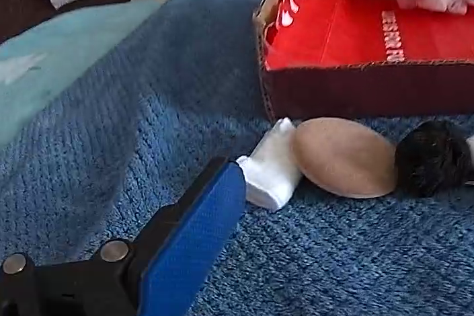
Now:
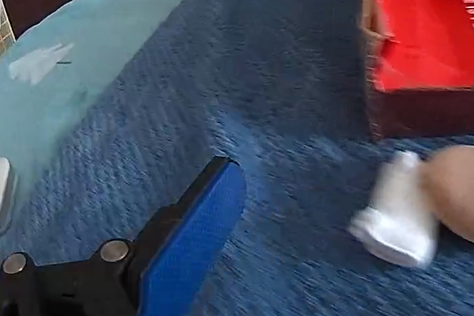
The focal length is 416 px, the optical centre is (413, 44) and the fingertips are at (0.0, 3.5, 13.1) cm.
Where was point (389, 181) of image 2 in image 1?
[264, 141]
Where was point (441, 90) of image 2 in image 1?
[313, 68]
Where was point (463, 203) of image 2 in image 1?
[322, 158]
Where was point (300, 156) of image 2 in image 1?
[207, 130]
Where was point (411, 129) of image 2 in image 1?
[300, 109]
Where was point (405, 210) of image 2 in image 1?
[271, 160]
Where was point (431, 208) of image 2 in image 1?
[295, 162]
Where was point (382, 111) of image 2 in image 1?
[272, 89]
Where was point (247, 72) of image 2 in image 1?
[183, 73]
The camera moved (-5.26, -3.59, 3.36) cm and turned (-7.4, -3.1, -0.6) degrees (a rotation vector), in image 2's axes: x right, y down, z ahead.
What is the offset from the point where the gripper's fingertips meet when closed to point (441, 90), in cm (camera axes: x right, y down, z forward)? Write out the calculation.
Match in image 1: (313, 68)
Lens distortion: small
Without the rotation = (313, 68) rotated by (7.4, 3.1, 0.6) degrees = (336, 13)
Parallax in x = 336 − 441 = -105 px
Pixels from centre = 336 − 413 = -77 px
Depth = (focal length × move right − pixels from centre × move ahead) / parallax = (416 × (-5.26) − (-77) × 3.36) / (-105) = (-2188.16 − (-258.72)) / (-105) = -1929.44 / (-105) = 18.4 cm
Right of the camera = (x − centre x) × depth / focal length = (441 − 413) × 18.4 / 416 = 1.2 cm
Down from the camera = (y − centre y) × depth / focal length = (90 − 44) × 18.4 / 416 = 2.0 cm
Offset = (right, down, depth) − fingertips = (1.2, 2.0, 18.4) − (0.0, 3.5, 13.1) = (1.2, -1.5, 5.3) cm
Between the fingers? no
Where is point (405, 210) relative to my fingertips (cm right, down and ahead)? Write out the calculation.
Match in image 1: (271, 160)
Lens distortion: significant, but it mostly cancels in the depth
Without the rotation = (271, 160) rotated by (7.4, 3.1, 0.6) degrees = (298, 101)
Parallax in y = 101 − 210 = -109 px
Pixels from centre = 101 − 44 = 57 px
Depth = (focal length × move down − pixels from centre × move ahead) / parallax = (416 × (-3.59) − 57 × 3.36) / (-109) = (-1493.44 − 191.52) / (-109) = -1684.96 / (-109) = 15.5 cm
Right of the camera ≈ -0.3 cm
Down from the camera ≈ 6.5 cm
Offset = (right, down, depth) − fingertips = (-0.3, 6.5, 15.5) − (0.0, 3.5, 13.1) = (-0.3, 3.0, 2.4) cm
Between the fingers? no
